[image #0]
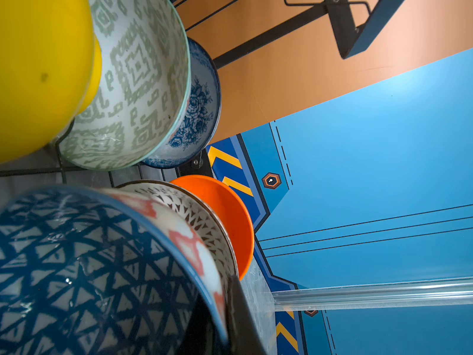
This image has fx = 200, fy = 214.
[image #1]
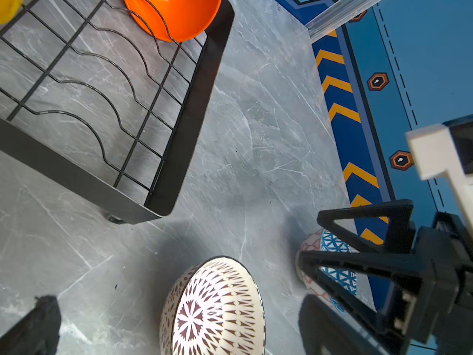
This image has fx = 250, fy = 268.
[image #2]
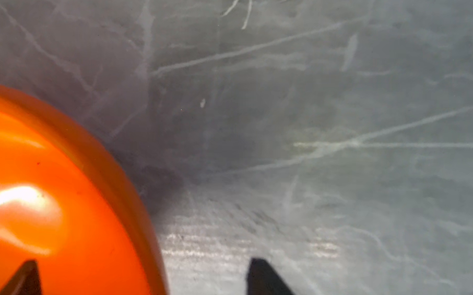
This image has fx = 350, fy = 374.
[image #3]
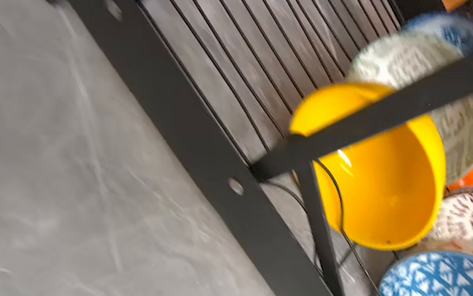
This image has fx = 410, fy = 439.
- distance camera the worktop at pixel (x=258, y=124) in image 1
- approx. 44.3 cm
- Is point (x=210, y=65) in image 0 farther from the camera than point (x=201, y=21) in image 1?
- nope
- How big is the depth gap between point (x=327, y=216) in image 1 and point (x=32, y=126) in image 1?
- approx. 12.6 cm
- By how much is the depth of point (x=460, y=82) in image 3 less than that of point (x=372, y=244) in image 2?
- 2.6 cm
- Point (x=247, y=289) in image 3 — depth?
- approx. 26.8 cm
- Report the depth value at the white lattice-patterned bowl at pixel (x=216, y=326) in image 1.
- approx. 26.2 cm
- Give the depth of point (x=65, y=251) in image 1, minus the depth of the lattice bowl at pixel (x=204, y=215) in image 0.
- 4.7 cm
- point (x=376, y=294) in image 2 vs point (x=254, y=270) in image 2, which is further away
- point (x=376, y=294) in image 2
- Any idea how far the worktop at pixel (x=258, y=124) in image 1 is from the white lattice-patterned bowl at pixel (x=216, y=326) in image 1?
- approx. 29.9 cm
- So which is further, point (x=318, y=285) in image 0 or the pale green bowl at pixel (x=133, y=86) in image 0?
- point (x=318, y=285) in image 0
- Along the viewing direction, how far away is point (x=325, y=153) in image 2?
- approx. 13.2 cm
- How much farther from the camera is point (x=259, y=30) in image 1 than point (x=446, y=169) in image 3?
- 24.3 cm
